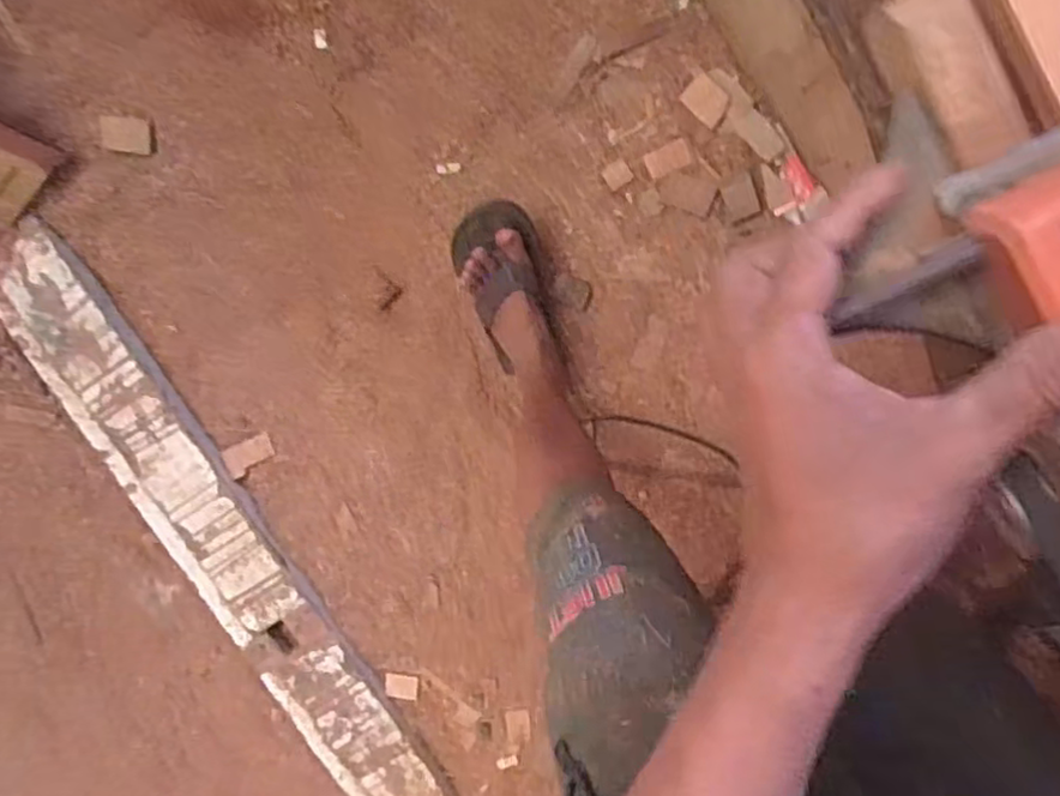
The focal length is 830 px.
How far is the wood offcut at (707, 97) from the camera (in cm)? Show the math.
Edge pixels: (689, 82), (723, 117)
Physical size: about 6.2 cm
Size in pixels = sqrt((723 - 689)^2 + (117 - 82)^2) = 49 px
Distance = focal length * physical size / size in pixels = 830 * 6.2 / 49 = 105.0 cm
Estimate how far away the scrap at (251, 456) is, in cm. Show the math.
Edge pixels: (226, 467), (273, 444)
Physical size: about 7.4 cm
Size in pixels = sqrt((273 - 226)^2 + (467 - 444)^2) = 52 px
Distance = focal length * physical size / size in pixels = 830 * 7.4 / 52 = 118.1 cm
